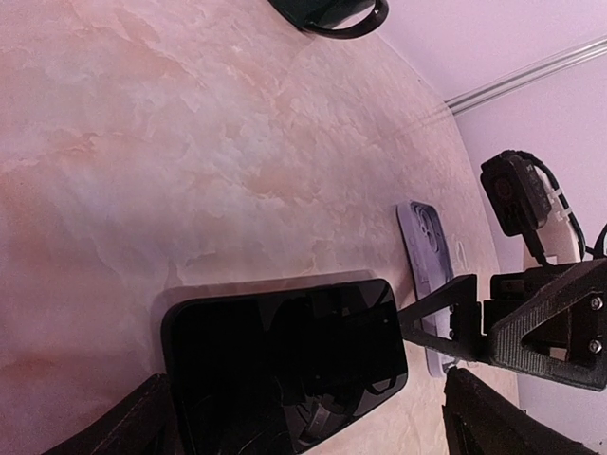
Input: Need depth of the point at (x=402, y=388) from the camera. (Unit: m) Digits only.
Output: 0.189
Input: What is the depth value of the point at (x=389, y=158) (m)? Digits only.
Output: 0.290
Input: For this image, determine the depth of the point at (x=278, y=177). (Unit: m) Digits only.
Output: 0.171
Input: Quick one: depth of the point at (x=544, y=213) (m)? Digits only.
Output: 0.172
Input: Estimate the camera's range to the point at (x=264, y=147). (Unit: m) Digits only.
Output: 0.170
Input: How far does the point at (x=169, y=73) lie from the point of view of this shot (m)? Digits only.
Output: 0.135
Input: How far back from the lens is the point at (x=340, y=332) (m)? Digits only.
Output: 0.162
